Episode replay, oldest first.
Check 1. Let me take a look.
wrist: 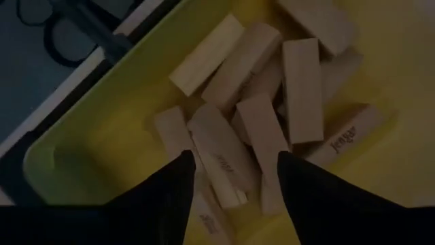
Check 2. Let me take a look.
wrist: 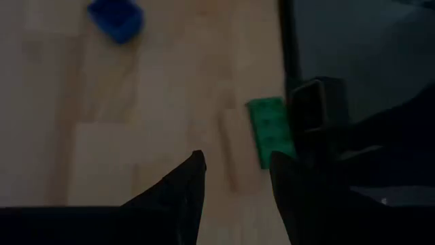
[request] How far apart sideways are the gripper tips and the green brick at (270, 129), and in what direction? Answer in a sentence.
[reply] The TCP must translate sideways to align with the green brick at (270, 129), by 3.7 cm to the right.
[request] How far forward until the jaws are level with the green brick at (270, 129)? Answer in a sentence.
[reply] The remaining forward travel before the fingers are even with the green brick at (270, 129) is 9.3 cm.
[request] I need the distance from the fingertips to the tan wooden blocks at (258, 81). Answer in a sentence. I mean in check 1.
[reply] The Euclidean distance from the gripper fingertips to the tan wooden blocks at (258, 81) is 8.5 cm.
